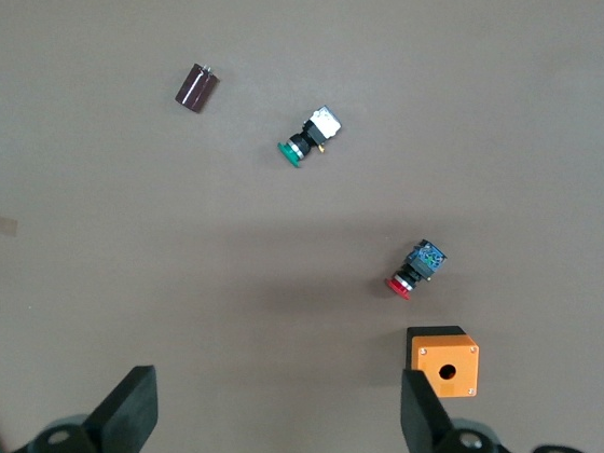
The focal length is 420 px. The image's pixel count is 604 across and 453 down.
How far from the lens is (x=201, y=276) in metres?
0.572

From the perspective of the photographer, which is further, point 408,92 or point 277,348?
point 277,348

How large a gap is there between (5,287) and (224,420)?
358 millimetres

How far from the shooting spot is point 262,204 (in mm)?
553

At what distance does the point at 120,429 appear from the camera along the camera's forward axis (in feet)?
0.402

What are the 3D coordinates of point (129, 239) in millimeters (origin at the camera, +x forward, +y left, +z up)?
(565, 231, -18)

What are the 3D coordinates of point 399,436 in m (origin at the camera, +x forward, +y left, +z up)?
(0.611, -0.145, -0.310)

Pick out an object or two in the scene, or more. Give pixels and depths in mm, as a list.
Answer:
- orange box (444, 360): 522 mm

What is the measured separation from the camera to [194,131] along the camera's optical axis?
538 millimetres

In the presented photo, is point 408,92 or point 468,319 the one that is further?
point 468,319

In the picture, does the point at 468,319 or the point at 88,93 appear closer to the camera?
the point at 88,93

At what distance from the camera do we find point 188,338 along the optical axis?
0.588 meters

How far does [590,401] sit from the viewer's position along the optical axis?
1.957ft

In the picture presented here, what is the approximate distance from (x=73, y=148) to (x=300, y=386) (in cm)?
44.7

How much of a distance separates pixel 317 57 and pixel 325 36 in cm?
2.7

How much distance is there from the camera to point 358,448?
24.21 inches

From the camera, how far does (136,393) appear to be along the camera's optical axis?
5.26 inches

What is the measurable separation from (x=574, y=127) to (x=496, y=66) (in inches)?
5.17
